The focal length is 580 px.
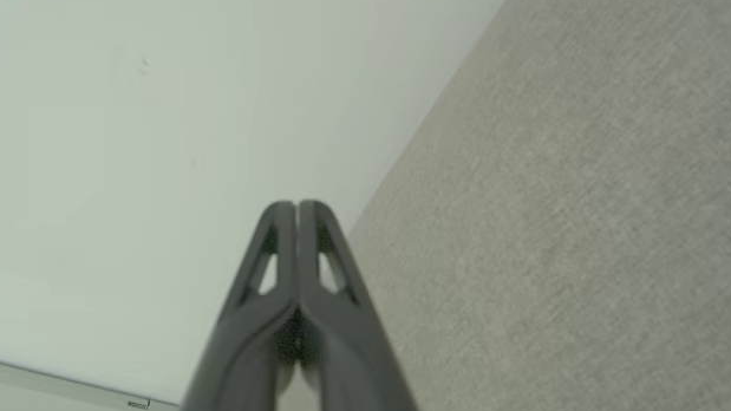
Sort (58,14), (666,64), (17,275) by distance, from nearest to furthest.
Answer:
(666,64), (58,14), (17,275)

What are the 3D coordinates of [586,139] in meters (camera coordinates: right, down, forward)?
(0.095, -0.029, 0.264)

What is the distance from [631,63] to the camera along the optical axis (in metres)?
0.25

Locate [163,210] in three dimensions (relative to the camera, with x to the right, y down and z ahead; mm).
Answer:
(-267, 7, 745)

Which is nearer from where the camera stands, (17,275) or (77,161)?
(77,161)

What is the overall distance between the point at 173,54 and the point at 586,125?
0.48 meters

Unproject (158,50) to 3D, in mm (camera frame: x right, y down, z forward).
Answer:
(-224, -170, 606)

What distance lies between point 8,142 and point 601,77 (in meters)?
0.68

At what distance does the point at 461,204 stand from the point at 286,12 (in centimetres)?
34.0

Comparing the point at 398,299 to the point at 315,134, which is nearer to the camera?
the point at 398,299

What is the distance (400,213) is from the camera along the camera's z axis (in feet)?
1.40

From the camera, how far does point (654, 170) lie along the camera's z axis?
0.22 m

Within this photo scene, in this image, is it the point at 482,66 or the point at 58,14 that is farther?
the point at 58,14

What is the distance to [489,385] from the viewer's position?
269 mm

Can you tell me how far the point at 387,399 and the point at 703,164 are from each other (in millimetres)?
180

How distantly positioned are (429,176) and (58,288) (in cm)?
67.3

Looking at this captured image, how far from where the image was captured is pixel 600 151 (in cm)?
25.3

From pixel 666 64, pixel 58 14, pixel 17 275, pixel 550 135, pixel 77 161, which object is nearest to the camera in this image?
pixel 666 64

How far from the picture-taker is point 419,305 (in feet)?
1.15

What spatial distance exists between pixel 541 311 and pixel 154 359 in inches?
32.92

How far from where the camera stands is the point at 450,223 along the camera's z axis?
34.9 centimetres

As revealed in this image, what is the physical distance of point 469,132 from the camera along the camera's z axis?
372 mm

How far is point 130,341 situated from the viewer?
2.991 feet
